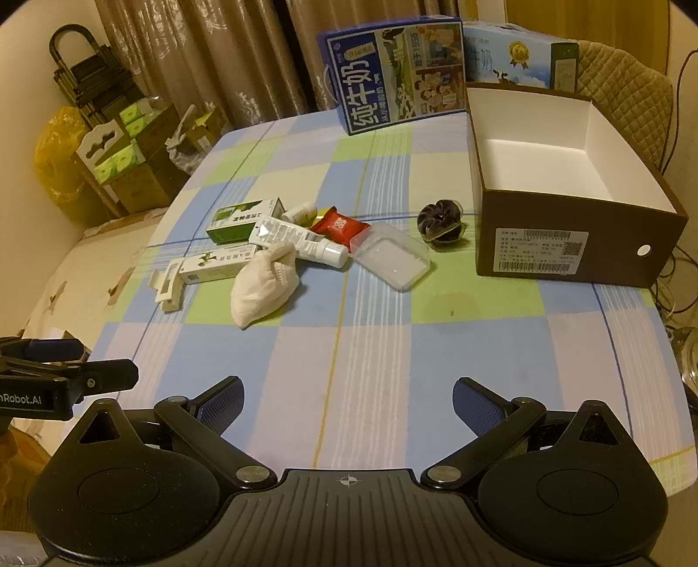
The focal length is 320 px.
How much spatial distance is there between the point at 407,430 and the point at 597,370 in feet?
0.658

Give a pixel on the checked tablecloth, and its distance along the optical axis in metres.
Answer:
[371,349], 0.327 metres

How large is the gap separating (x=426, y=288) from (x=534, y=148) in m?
0.389

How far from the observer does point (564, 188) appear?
40.8 centimetres

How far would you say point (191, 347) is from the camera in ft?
1.237

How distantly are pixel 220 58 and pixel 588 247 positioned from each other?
185.6cm

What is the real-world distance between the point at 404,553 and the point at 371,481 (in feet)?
0.061

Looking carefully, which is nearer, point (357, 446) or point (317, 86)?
point (357, 446)

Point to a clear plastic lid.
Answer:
(391, 255)

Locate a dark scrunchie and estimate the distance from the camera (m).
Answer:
[441,223], 0.365 m

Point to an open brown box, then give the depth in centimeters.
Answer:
(567, 244), 27.7 centimeters

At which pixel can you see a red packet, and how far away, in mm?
(340,227), 421 mm

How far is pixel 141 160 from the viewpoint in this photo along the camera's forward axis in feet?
3.382

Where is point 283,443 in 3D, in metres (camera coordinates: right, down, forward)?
(-0.060, 0.132, 0.284)

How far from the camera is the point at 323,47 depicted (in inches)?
18.65

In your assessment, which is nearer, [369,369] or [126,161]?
[369,369]

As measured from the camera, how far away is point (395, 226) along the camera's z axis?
1.412 ft

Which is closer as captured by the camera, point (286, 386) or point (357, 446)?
point (357, 446)

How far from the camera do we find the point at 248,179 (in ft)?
1.968

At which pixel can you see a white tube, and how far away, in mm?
(301, 242), 409 mm

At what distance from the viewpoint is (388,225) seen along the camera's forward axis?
43.5 centimetres

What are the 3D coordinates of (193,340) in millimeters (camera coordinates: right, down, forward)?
(-196, 49, 383)

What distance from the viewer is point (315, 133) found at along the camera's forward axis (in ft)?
2.172
